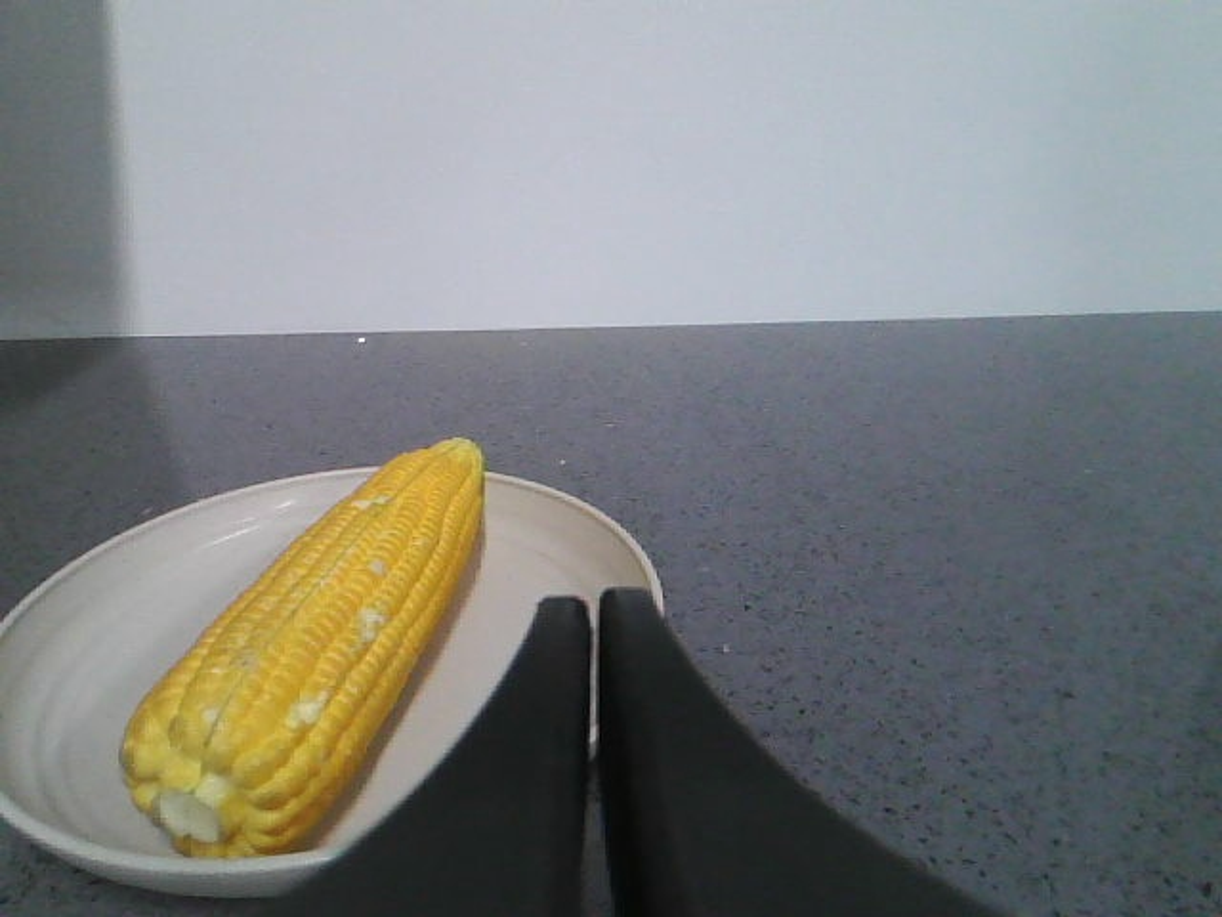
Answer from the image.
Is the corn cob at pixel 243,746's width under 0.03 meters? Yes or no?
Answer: no
